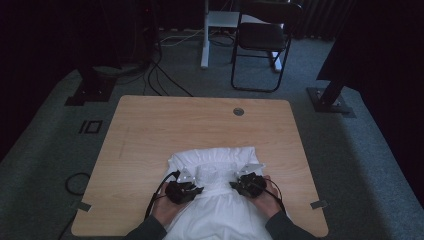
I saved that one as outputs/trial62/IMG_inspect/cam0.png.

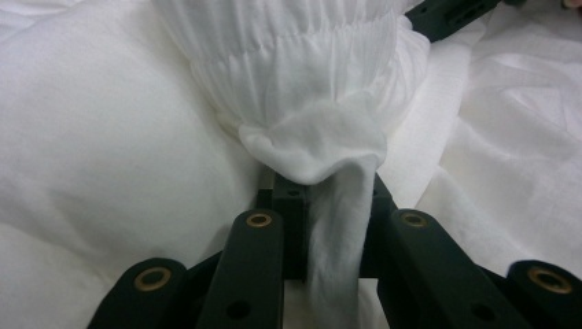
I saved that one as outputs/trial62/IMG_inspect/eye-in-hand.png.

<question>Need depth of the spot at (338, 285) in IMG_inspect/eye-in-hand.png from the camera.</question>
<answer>76 millimeters</answer>
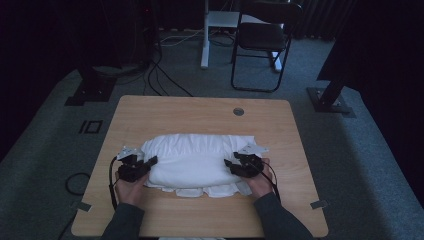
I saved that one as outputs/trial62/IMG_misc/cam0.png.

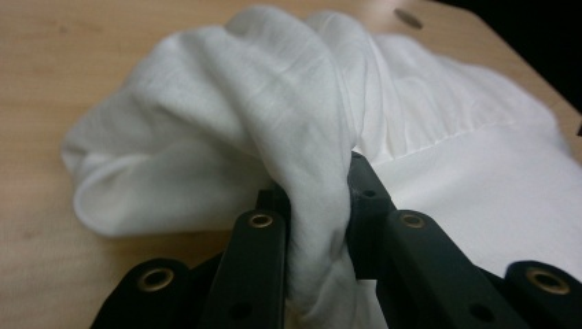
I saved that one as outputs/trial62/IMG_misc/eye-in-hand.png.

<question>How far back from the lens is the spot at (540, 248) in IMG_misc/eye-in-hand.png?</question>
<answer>215 millimeters</answer>
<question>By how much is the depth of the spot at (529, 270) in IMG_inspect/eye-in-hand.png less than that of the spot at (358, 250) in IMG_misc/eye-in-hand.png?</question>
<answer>22 millimeters</answer>
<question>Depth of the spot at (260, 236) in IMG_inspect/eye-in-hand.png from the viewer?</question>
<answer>70 millimeters</answer>
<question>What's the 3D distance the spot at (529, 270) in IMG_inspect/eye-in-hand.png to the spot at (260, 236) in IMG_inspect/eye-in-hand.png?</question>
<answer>56 millimeters</answer>
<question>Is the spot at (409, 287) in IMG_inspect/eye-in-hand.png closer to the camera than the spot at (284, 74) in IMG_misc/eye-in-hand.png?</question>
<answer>Yes</answer>
